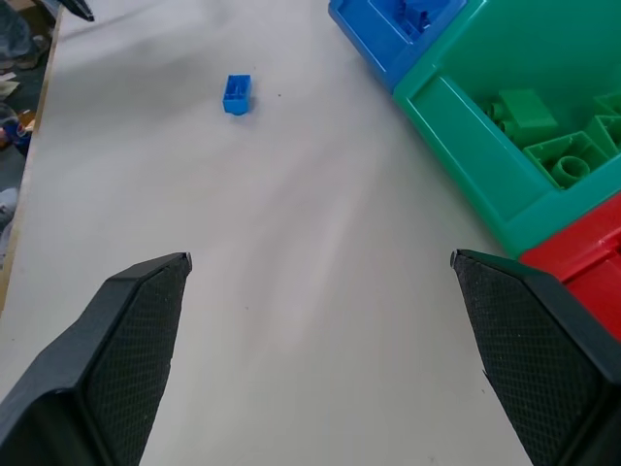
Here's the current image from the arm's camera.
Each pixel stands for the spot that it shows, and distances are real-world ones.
### What's the straight distance from the spot at pixel x=279, y=95 over to the spot at pixel x=478, y=273?
It comes to 220mm.

### From this vantage point, how far off is the spot at pixel x=478, y=273?
Its depth is about 90mm.

### how far apart the spot at pixel x=530, y=285 and the spot at pixel x=525, y=182
Just about 92mm.

### For this photo, is the spot at pixel x=525, y=182 or the spot at pixel x=475, y=322 closer to the camera?
Looks like the spot at pixel x=475, y=322.

